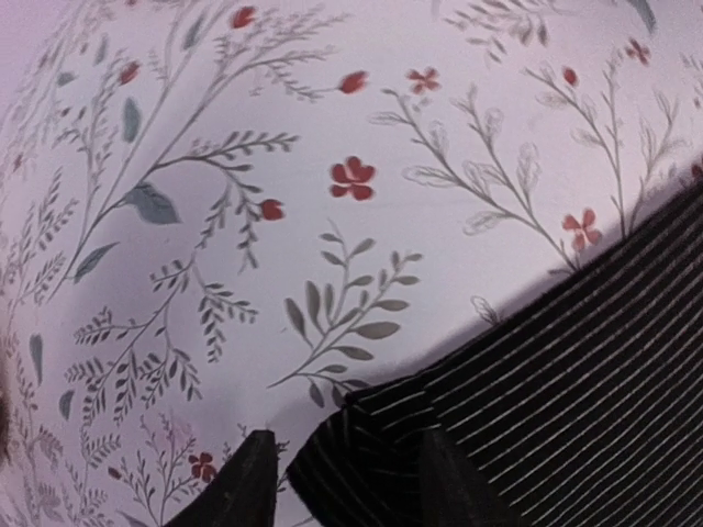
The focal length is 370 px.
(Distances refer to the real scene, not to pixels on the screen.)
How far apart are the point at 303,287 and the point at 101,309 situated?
107 millimetres

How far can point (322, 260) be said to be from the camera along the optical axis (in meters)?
0.126

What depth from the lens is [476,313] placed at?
111 mm

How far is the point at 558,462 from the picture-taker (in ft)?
0.300

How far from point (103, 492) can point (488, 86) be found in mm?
261

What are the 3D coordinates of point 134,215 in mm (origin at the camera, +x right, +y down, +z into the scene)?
(-97, -19, 151)

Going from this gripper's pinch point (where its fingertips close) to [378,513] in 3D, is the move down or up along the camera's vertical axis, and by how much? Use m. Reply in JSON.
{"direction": "down", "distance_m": 0.019}

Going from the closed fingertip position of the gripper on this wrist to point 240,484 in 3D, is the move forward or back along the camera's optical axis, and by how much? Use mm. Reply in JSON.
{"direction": "back", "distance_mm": 28}

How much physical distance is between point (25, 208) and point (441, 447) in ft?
0.882

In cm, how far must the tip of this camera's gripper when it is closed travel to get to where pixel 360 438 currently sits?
0.4

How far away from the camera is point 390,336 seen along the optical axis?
0.385 ft

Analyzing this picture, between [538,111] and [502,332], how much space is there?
7.6 centimetres

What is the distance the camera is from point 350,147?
128mm

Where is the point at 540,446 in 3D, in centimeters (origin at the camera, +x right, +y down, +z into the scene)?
(5.8, 5.6, 9.2)

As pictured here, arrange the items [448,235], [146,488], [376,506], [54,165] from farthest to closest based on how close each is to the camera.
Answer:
[54,165] > [146,488] > [448,235] > [376,506]

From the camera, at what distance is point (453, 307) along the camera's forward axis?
0.372 ft

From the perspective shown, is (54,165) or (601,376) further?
(54,165)

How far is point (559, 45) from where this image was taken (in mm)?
112

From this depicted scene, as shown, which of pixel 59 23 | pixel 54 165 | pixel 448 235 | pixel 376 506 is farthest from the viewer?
pixel 59 23

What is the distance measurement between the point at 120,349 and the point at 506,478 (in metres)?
0.163

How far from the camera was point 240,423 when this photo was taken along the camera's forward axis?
0.418ft

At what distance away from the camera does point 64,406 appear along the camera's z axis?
15.6 cm

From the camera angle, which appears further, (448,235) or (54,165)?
(54,165)

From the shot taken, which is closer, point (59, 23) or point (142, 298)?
point (142, 298)

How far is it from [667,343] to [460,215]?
0.082 meters

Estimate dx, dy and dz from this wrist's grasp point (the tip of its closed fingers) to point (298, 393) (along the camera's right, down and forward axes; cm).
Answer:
(-1.8, -0.5, 2.9)

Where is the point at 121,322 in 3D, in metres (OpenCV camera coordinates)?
(-0.103, 0.029, 0.147)
